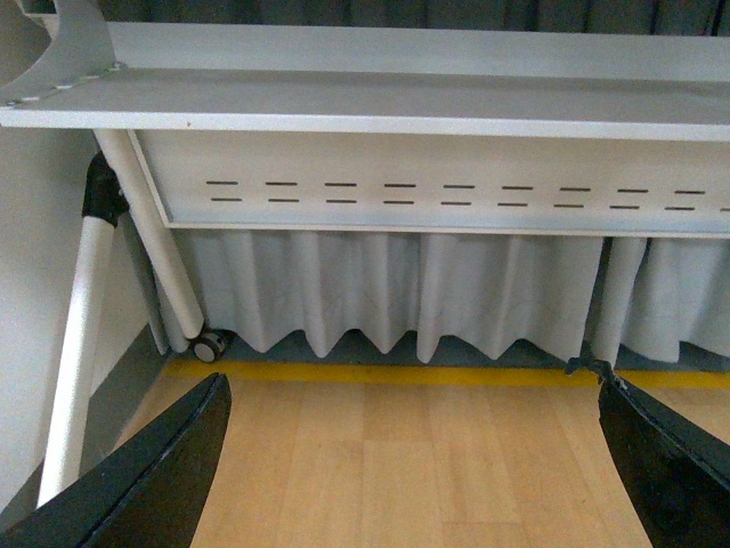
How far is the surface at <428, 485> located from the surface at <342, 480> (centimeters)?
Best guess: 14 centimetres.

Find the distance between the surface at <342, 480> and the camera. (in centimeters)
Close to 72 centimetres.

How far from the camera would you say the surface at <411, 252> is (centimeters)?
I'd estimate 85 centimetres.

